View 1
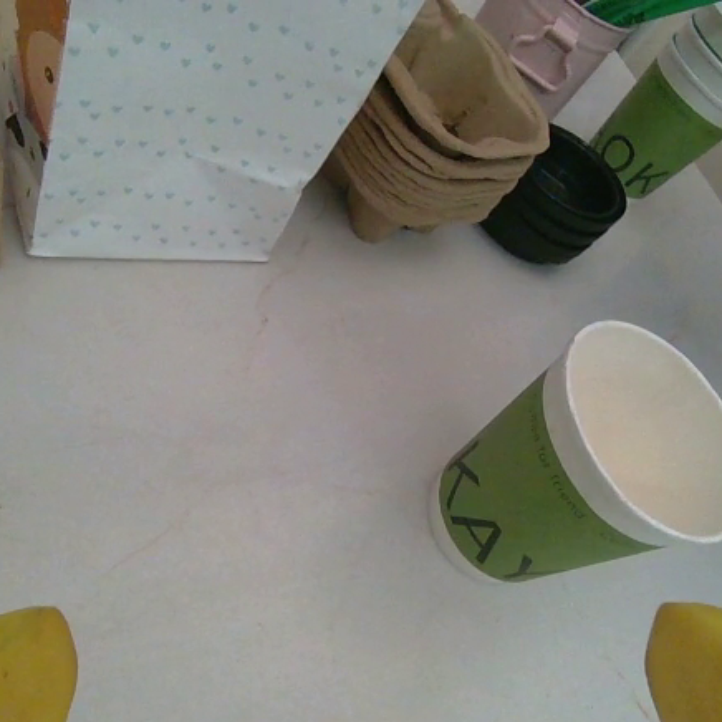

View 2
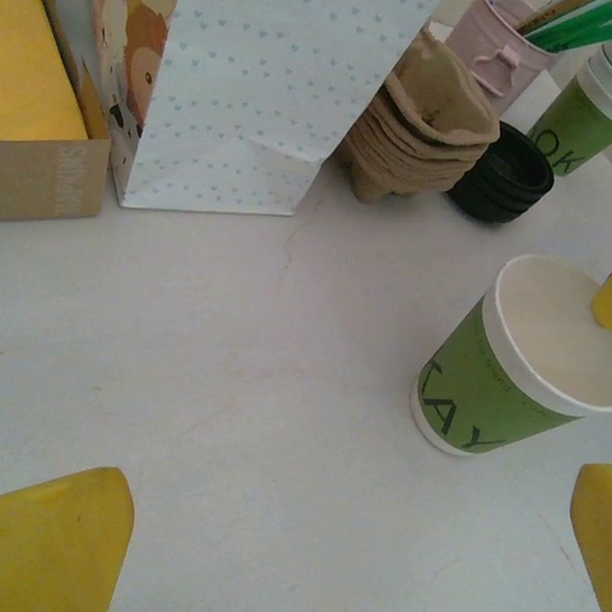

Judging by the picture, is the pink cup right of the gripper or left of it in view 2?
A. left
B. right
B.
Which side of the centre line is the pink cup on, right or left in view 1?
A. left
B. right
B.
